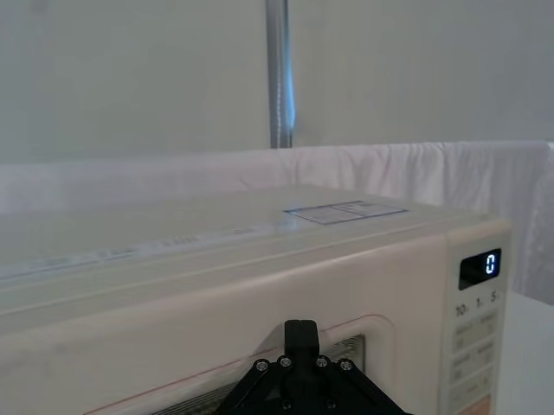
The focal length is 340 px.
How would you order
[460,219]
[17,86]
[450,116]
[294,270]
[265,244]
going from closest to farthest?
[294,270] < [265,244] < [460,219] < [17,86] < [450,116]

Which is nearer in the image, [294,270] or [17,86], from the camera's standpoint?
[294,270]

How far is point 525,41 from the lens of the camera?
3.598ft

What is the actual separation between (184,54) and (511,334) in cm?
78.2

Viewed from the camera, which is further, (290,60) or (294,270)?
(290,60)

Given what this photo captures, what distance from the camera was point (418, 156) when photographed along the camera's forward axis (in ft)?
2.307

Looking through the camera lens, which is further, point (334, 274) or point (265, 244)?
point (265, 244)

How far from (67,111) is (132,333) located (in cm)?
62.8

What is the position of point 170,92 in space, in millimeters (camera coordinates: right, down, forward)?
(-220, -236, 693)

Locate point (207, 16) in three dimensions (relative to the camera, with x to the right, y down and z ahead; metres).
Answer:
(-0.149, -0.395, 0.702)

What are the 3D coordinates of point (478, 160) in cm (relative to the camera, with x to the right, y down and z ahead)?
(46.8, -11.2, 80.2)

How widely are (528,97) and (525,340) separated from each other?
3.187 ft

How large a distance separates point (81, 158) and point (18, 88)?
14.8 cm

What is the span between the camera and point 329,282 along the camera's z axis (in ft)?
0.600

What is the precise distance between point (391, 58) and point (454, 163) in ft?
1.128

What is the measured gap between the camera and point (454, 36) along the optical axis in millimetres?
975

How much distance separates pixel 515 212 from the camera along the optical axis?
36.72 inches

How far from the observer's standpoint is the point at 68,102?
619 mm

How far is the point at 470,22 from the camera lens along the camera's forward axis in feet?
3.234

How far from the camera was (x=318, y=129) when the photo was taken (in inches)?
33.74

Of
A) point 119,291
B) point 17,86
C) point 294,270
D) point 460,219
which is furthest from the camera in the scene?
point 17,86

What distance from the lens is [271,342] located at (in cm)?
17.0
